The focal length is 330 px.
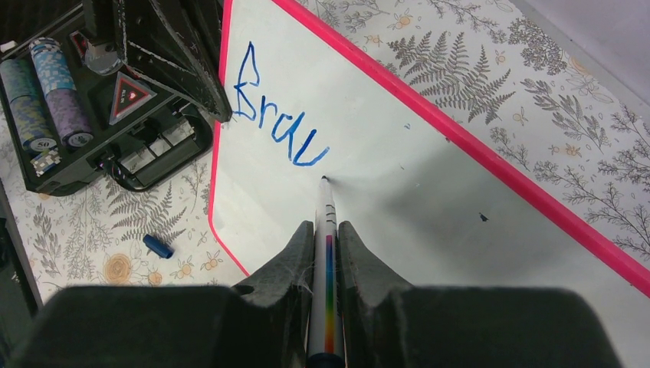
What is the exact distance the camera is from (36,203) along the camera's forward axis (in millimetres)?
468

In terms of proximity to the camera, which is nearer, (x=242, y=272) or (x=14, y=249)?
(x=242, y=272)

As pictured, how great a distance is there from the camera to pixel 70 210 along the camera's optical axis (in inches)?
17.83

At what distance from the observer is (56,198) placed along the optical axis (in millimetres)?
463

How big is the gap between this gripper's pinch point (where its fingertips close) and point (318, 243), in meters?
0.023

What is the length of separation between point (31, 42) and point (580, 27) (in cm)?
70.4

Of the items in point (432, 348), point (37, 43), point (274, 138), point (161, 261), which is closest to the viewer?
point (432, 348)

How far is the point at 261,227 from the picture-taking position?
11.51 inches

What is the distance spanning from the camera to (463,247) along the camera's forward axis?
15.7 centimetres

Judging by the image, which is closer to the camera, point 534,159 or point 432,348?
point 432,348

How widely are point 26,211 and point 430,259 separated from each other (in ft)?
1.864

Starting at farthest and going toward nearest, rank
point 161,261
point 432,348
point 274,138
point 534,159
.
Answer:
1. point 161,261
2. point 534,159
3. point 274,138
4. point 432,348

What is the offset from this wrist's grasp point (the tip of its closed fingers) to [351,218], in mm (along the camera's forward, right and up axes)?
(51, 15, 0)

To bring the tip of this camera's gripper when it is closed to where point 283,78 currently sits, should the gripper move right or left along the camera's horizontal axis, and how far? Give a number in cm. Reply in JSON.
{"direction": "left", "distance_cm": 2.5}

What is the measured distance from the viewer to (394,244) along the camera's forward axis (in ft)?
0.612

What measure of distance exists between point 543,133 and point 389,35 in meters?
0.213

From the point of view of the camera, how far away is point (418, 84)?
39.3 centimetres

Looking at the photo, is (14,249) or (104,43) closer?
(104,43)

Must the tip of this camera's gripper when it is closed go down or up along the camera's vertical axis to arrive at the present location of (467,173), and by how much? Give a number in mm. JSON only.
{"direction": "up", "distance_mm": 24}

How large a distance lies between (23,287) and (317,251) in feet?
1.735

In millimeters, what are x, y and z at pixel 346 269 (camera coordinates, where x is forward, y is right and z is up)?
(93, 5, -23)

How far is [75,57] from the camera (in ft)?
1.448

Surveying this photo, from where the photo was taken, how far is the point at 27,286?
442 millimetres

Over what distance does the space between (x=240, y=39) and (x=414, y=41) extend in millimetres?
275

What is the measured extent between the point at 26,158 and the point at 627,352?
1.933ft

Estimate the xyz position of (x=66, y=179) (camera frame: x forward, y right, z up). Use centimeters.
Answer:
(41.9, -33.5, 1.0)

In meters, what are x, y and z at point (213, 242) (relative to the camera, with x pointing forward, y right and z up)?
(0.402, -0.139, -0.067)
